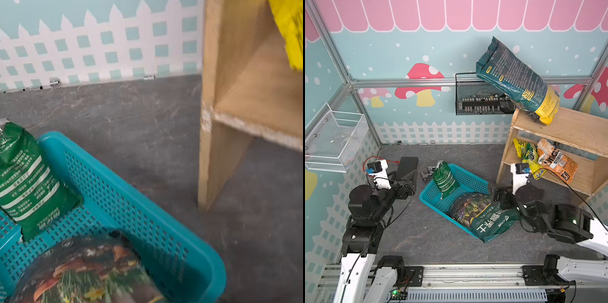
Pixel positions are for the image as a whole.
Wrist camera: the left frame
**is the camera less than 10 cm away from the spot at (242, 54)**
no

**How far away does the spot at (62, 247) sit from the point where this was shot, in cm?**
36.2 cm

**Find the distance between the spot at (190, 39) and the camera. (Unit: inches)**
25.8 in

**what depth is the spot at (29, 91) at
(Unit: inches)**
28.7 in

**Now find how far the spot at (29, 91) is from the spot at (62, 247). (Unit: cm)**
51.7 cm

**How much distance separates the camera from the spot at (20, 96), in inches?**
28.3 in

